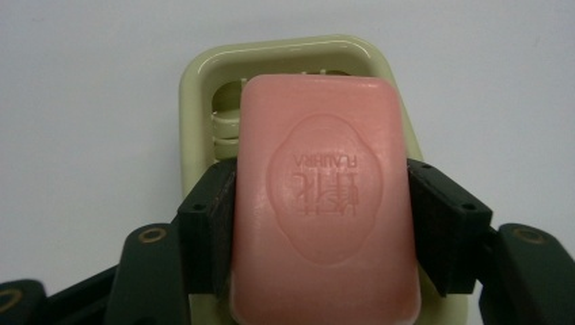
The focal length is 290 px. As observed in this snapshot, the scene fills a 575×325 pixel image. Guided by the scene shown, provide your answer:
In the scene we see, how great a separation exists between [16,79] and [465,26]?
0.805 ft

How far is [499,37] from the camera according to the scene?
0.558 feet

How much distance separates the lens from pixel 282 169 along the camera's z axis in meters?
0.073

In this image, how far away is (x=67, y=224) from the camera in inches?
4.86

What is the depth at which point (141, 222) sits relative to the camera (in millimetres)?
125

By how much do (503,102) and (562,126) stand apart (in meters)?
0.031

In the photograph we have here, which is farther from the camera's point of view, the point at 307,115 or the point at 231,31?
the point at 231,31

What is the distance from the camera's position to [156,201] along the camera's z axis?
0.129 metres

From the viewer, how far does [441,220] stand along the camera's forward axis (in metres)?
0.070

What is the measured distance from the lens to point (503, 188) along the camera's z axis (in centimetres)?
13.8

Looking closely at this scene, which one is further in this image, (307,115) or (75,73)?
(75,73)

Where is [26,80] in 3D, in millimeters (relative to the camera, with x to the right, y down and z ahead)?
(-130, -41, 146)

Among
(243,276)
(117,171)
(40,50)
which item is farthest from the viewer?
(40,50)

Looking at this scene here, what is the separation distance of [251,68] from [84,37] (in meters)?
0.103

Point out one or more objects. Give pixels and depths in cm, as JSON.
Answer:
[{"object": "pale green soap dish", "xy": [204, 81], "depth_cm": 11.6}, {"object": "pink soap bar", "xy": [324, 197], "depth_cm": 7.2}]

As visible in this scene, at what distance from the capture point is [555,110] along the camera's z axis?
15.4 centimetres

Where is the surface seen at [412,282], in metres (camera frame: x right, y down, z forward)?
(0.031, 0.029, 0.071)

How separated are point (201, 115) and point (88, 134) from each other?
6.6cm
